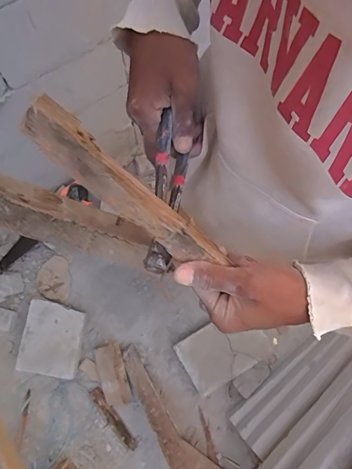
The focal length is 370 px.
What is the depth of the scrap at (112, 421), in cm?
127.5
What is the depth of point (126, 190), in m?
0.301
